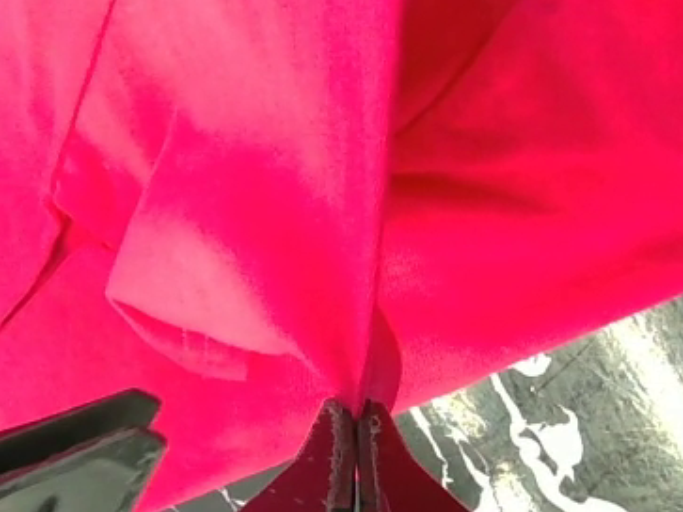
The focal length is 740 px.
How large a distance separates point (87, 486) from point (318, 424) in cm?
13.3

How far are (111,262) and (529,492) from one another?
176 mm

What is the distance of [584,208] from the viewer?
0.593ft

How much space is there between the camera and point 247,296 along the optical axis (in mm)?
193

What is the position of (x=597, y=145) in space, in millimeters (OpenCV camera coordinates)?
(60, -26, 172)

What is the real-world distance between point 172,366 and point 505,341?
0.472 feet

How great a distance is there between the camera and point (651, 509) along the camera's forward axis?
0.666 ft

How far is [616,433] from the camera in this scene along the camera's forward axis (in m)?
0.202

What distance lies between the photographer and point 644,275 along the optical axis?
17.8 centimetres

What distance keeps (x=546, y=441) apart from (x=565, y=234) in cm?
6.8

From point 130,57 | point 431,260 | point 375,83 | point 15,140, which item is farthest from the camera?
point 15,140

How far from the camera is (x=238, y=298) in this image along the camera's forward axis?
196 mm

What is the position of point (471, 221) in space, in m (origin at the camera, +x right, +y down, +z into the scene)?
(0.035, -0.009, 0.199)

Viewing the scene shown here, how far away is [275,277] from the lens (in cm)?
18.8

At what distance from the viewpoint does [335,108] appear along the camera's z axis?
193 millimetres

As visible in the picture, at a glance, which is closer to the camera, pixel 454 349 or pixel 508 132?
pixel 508 132

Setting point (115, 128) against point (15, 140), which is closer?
point (115, 128)

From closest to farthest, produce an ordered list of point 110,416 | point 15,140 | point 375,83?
point 375,83
point 110,416
point 15,140

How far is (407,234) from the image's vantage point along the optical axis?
21.1cm

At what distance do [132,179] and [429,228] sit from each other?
110 millimetres

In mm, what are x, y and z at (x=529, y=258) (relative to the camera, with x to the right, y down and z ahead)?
(50, 1, 194)

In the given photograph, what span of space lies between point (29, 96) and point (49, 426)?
0.393 feet
